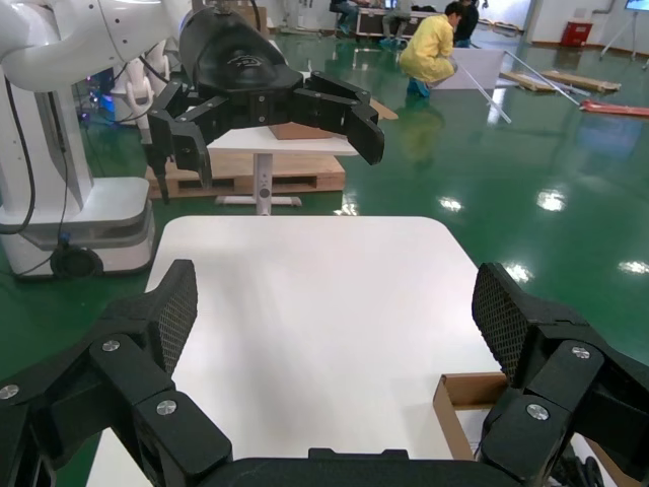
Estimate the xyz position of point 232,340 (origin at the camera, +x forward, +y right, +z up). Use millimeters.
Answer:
(633, -133, -140)

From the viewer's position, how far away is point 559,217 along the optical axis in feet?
7.765

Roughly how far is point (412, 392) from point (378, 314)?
146 mm

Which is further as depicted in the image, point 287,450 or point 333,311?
point 333,311

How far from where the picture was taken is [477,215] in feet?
7.807

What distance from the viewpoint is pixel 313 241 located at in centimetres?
85.4

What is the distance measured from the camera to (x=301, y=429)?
0.519 meters

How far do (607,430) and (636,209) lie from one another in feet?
9.503

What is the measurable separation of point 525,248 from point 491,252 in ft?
0.597

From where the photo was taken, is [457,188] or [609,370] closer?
[609,370]

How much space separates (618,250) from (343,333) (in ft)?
6.608

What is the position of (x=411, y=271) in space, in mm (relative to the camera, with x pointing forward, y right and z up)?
(778, 151, -49)

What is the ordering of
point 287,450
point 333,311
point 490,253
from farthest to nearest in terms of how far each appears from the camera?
point 490,253
point 333,311
point 287,450

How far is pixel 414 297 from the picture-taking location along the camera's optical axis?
0.720 meters

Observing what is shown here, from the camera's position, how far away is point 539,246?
84.51 inches

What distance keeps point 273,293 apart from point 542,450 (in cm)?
66.3

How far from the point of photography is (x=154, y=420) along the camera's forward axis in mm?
77

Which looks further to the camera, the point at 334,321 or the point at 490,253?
the point at 490,253

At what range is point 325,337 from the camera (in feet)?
2.111

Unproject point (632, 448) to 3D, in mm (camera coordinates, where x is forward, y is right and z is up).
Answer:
(96, 66, -44)

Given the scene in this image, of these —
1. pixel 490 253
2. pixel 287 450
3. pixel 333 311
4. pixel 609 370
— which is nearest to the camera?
pixel 609 370

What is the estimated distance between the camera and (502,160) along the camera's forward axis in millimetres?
2971

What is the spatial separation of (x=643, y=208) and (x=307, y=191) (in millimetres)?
1859
